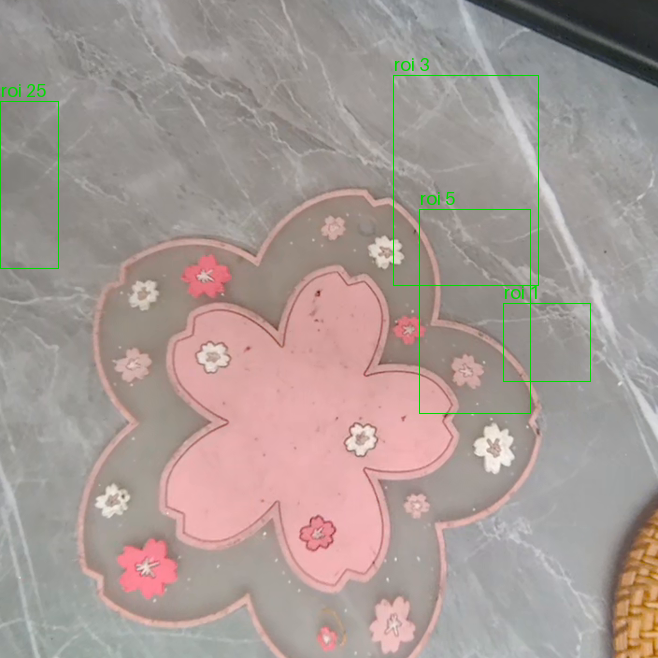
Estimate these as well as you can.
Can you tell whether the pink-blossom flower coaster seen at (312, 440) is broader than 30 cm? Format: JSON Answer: {"value": false}
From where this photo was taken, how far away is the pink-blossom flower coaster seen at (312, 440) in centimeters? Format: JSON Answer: {"value_cm": 21.2}
